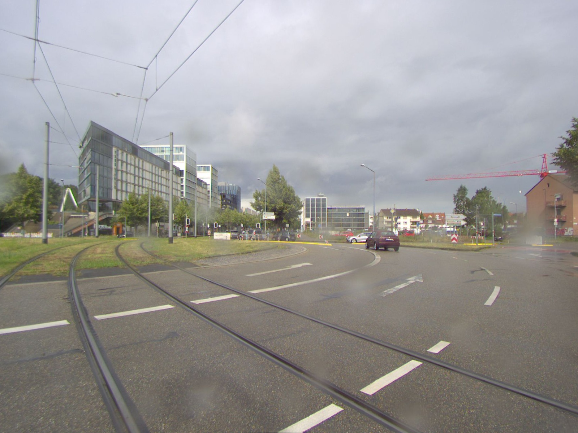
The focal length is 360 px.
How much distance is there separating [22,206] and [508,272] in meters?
68.6

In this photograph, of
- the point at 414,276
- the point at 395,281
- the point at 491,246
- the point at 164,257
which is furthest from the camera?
the point at 491,246

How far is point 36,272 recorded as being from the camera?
9.85m

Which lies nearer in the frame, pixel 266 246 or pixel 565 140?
pixel 266 246

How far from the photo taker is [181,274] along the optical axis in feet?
33.0

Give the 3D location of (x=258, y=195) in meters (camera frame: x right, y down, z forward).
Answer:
(-5.61, -3.66, 63.66)

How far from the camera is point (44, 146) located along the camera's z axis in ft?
82.7

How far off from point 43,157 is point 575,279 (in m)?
30.7

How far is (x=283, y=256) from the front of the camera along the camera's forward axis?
55.2 ft

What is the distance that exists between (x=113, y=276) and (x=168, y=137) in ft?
70.2

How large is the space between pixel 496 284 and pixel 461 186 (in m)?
26.2

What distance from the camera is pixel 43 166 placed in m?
25.1

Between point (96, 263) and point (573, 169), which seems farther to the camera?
point (573, 169)

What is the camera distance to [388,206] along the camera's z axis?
40.6 metres

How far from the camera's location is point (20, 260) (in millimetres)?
12859

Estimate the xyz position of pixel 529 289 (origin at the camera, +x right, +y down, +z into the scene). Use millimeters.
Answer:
(5827, 1704, 8911)

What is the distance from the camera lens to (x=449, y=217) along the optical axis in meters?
33.8

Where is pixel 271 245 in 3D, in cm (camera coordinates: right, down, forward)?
(-114, 179, 2263)

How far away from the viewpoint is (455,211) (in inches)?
1331

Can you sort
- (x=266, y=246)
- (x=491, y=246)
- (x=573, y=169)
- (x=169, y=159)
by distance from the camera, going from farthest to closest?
(x=491, y=246), (x=169, y=159), (x=573, y=169), (x=266, y=246)

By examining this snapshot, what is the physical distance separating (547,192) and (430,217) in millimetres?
57869

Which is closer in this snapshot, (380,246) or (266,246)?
(266,246)

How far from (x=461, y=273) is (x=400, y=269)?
23.9 meters
